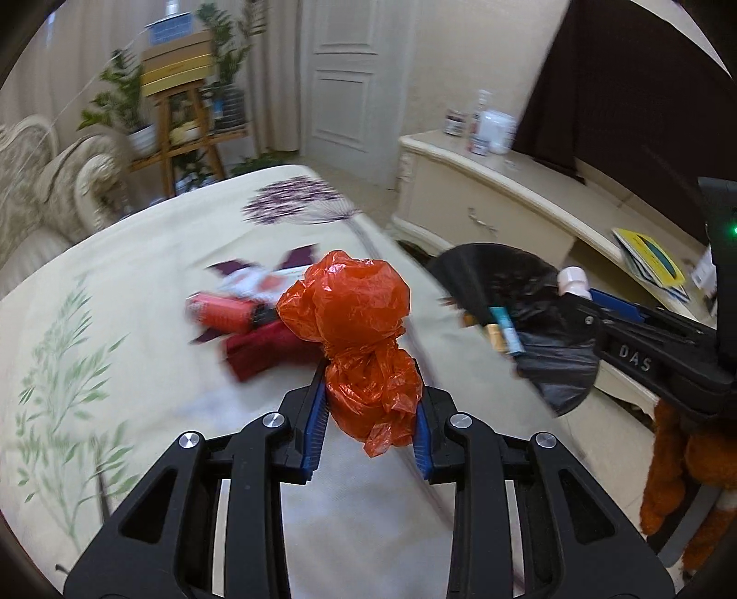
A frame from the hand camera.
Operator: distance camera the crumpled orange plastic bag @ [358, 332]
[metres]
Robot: 0.095
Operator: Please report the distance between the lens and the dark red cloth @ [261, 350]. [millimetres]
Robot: 152
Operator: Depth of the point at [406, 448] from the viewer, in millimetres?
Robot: 142
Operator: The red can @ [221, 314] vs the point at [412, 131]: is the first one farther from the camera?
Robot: no
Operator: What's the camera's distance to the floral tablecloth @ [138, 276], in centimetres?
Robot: 20.9
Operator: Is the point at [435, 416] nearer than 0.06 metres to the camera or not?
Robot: no
